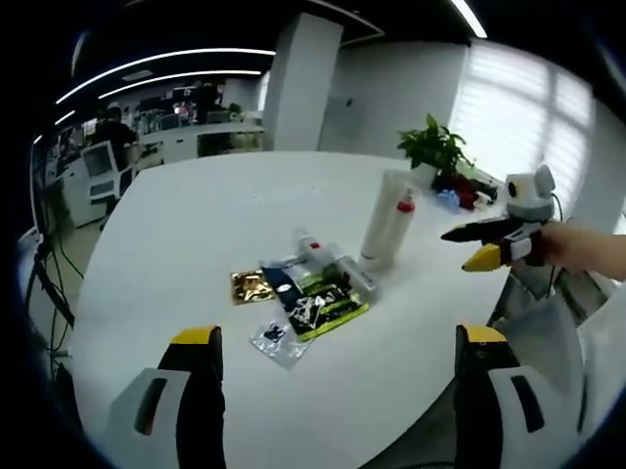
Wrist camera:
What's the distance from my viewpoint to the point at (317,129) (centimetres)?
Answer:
277.3
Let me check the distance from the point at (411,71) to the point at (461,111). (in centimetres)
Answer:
89.9
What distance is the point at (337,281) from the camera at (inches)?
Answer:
13.1
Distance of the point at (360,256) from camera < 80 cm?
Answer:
yes
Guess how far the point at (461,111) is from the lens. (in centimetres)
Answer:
166.9
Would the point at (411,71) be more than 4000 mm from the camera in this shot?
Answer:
no
